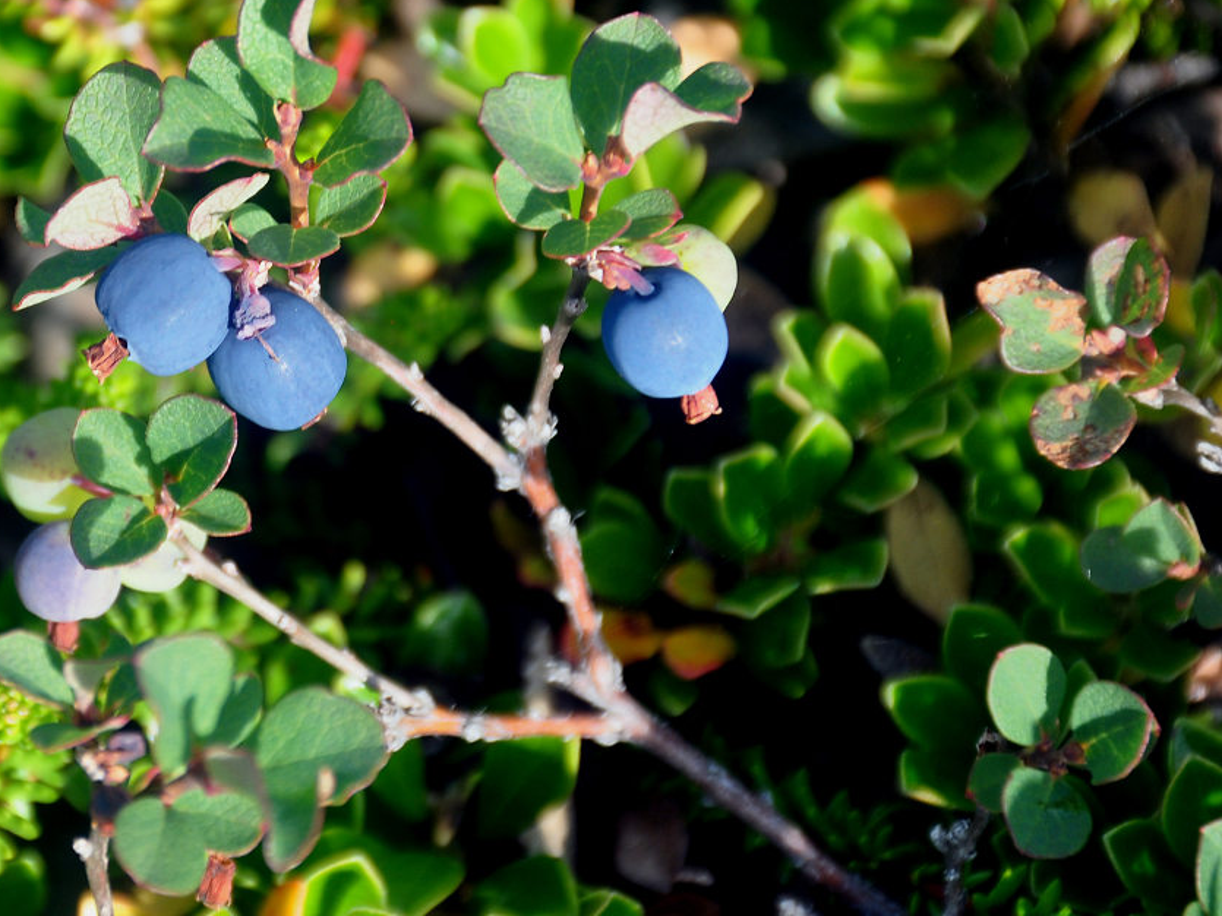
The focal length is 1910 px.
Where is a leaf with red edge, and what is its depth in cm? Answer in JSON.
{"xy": [1035, 319], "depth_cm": 12.7}
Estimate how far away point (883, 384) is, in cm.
14.6
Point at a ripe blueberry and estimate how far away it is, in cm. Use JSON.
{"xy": [281, 366], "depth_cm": 10.7}
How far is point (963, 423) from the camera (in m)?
0.145
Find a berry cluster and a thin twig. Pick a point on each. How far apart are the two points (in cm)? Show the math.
Berry cluster: pixel (221, 332), depth ≈ 10.5 cm
Thin twig: pixel (426, 395), depth ≈ 11.4 cm
Difference in the image plane ≈ 1.2 cm
Depth difference = 11.4 - 10.5 = 0.9 cm
Distance = sqrt(difference in the image plane^2 + depth difference^2) = sqrt(1.2^2 + 0.9^2) = 1.5 cm
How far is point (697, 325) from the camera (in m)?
0.109
